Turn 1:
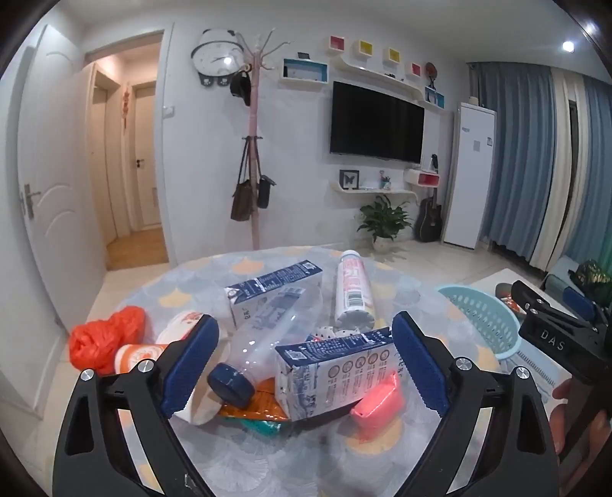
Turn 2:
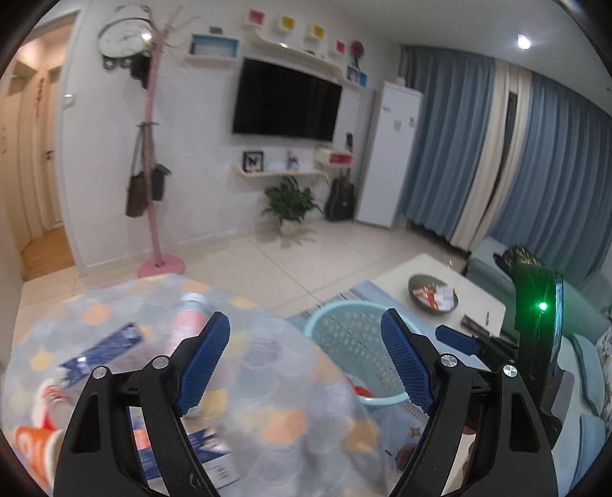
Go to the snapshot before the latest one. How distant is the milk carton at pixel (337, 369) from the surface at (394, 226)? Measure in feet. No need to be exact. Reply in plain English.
From the surface at (394, 226) to the milk carton at pixel (337, 369) it is 7 ft.
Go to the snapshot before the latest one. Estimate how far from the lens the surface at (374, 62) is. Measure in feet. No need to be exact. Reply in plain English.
The estimated depth of the surface at (374, 62) from the camera is 5 ft.
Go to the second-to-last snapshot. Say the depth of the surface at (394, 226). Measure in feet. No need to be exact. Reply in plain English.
The camera is separated from the surface at (394, 226) by 7 ft.
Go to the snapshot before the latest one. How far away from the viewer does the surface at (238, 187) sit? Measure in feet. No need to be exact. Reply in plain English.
The range from the camera to the surface at (238, 187) is 5 ft.
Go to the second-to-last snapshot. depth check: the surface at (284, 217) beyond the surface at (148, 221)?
no
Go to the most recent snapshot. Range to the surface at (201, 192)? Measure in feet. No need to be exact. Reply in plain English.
The range from the camera to the surface at (201, 192) is 5 ft.
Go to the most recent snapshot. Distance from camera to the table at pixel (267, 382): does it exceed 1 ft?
no
